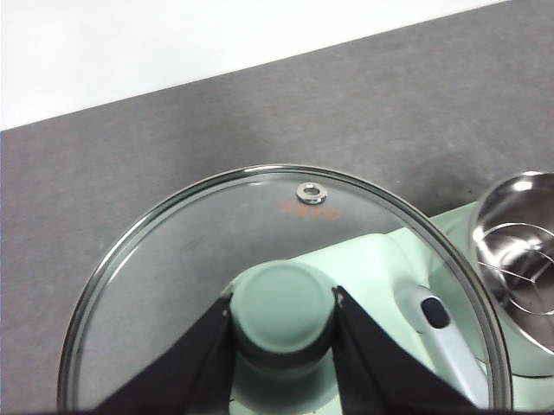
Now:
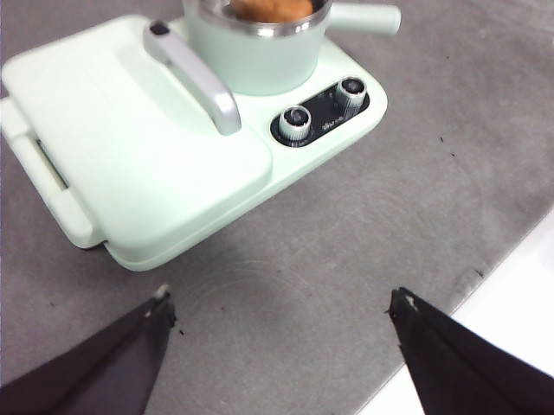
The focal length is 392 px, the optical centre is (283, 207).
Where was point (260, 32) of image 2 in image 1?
out of view
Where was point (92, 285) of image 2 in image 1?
out of view
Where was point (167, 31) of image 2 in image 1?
[448, 322]
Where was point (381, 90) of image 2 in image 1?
out of view
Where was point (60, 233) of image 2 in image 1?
out of view
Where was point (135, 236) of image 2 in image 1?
out of view
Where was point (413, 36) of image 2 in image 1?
out of view
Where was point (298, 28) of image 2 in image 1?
out of view
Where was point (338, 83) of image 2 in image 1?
out of view
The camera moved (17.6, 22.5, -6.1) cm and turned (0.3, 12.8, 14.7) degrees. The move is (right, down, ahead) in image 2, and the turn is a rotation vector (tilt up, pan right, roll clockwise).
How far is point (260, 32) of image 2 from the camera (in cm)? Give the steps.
Match in image 1: out of view, so can't triangulate
Depth: about 36.9 cm
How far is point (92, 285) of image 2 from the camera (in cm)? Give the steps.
Match in image 1: out of view, so can't triangulate
Depth: about 38.0 cm
